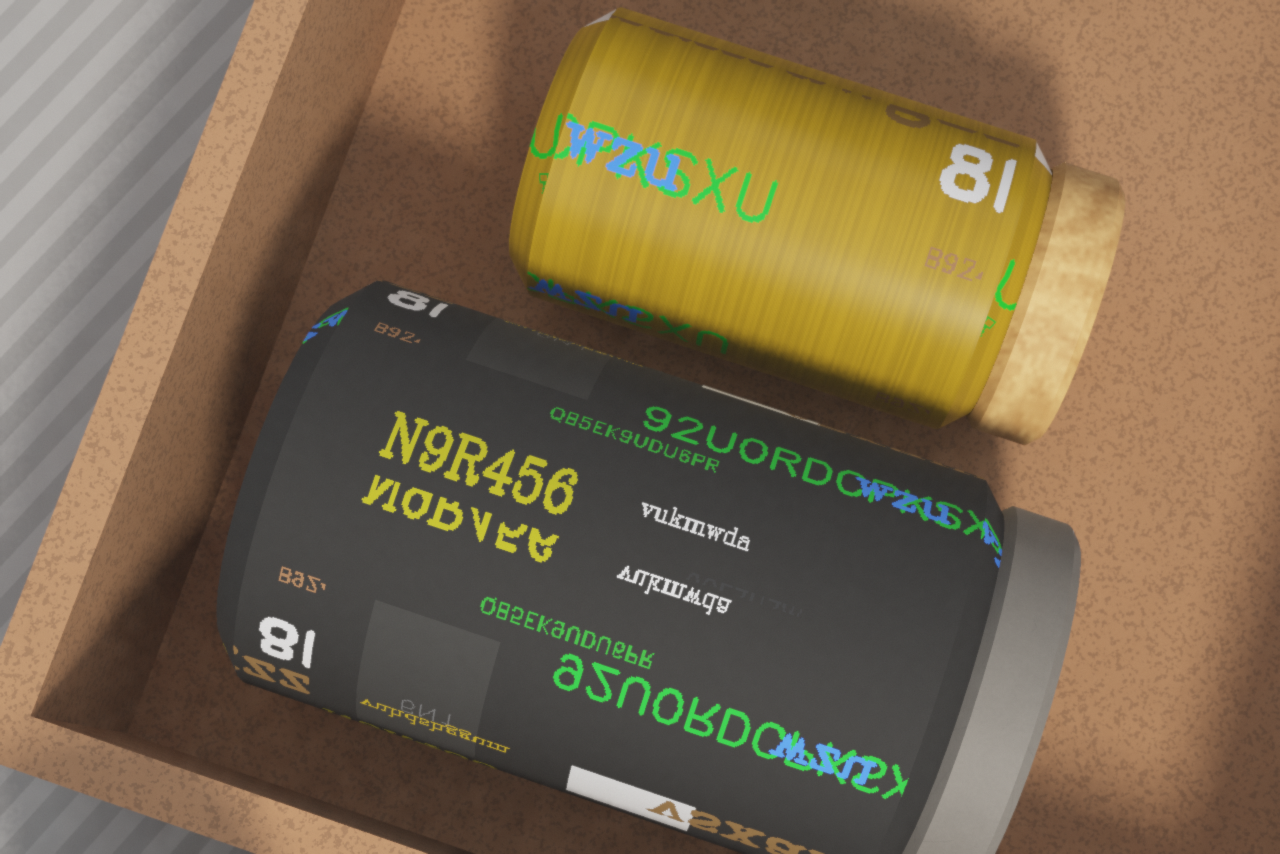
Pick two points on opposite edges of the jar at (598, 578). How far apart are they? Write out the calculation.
True span ≈ 14.8 cm
Edge pixels: (249, 463), (1044, 725)
Span in pixels = √((1044 − 249)² + (725 − 463)²) = 837 px
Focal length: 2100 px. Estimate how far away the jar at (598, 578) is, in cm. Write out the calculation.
Distance = focal length × true span ÷ span in pixels = 2100 × 14.8 ÷ 837 = 37.1 cm
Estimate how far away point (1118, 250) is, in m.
0.46
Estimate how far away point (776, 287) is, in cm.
40.6
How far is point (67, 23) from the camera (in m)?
0.48
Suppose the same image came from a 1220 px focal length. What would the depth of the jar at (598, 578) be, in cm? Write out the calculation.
Distance = focal length × true span ÷ span in pixels = 1220 × 14.8 ÷ 837 = 21.6 cm
